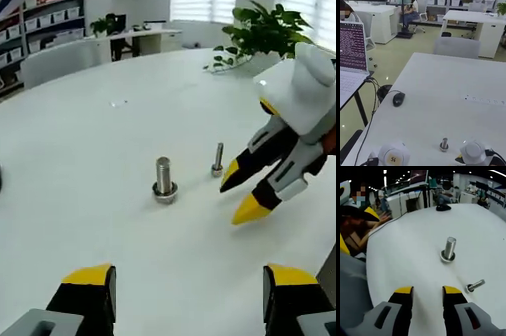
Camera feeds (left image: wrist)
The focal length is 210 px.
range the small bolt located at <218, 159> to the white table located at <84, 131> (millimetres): 323
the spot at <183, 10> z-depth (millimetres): 3441
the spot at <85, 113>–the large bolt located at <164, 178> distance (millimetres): 388
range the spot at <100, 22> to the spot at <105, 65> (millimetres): 2561
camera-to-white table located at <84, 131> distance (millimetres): 472
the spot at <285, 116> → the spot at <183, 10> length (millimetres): 4572
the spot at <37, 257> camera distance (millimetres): 232
